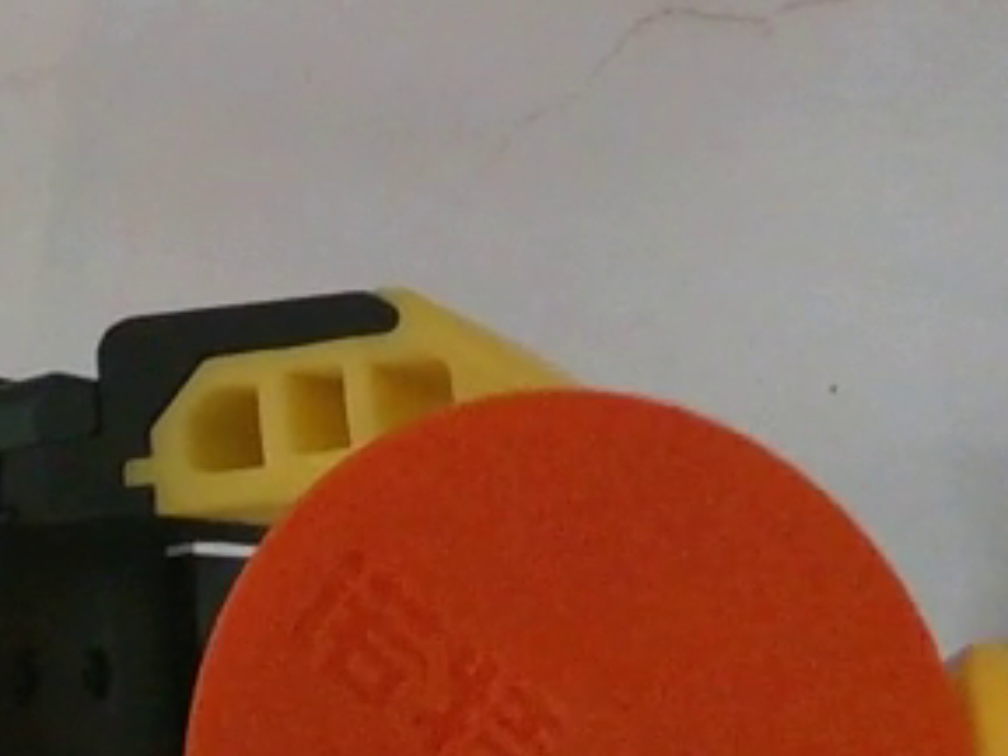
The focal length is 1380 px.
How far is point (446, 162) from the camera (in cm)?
45.9
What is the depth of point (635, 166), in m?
0.406
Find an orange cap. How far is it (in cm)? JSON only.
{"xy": [579, 750], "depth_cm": 7.8}
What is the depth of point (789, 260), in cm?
37.0
